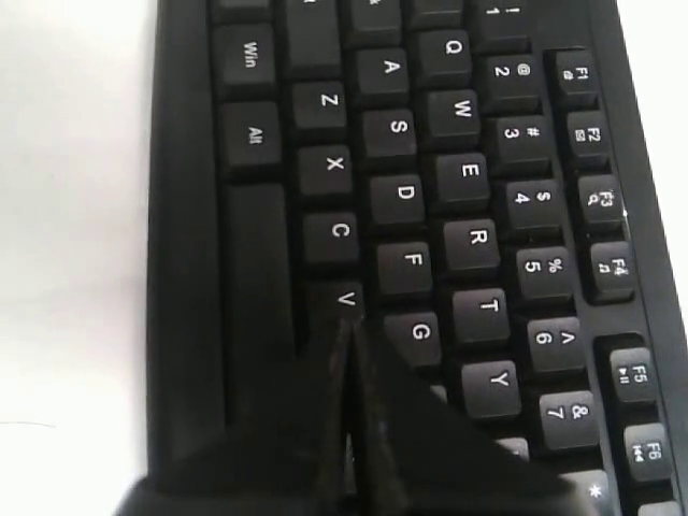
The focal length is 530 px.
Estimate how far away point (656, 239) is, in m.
0.151
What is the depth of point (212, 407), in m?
0.136
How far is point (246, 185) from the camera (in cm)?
14.5
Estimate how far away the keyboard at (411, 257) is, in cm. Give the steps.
True span ≈ 14.4 cm
Edge pixels: (149, 257), (668, 257)
Span in the image = 668 − 149 = 519 px
Distance = focal length × true span / span in the image = 530 × 14.4 / 519 = 14.7 cm
